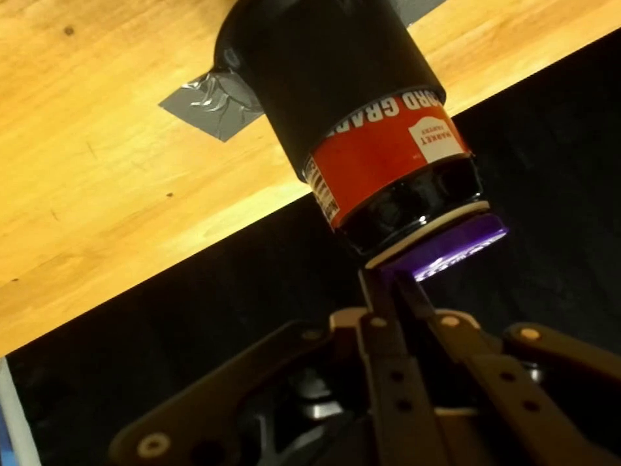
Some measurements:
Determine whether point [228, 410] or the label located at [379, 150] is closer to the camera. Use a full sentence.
In the depth comparison of point [228, 410] and the label located at [379, 150], the closer one is point [228, 410].
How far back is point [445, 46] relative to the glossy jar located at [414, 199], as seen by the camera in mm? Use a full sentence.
Point [445, 46] sits deeper in the scene than the glossy jar located at [414, 199], by 145 mm.
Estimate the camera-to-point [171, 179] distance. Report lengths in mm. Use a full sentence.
Point [171, 179] is at a depth of 328 mm.
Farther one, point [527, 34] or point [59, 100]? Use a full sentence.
Of point [527, 34] and point [59, 100], the one with the larger depth is point [527, 34].
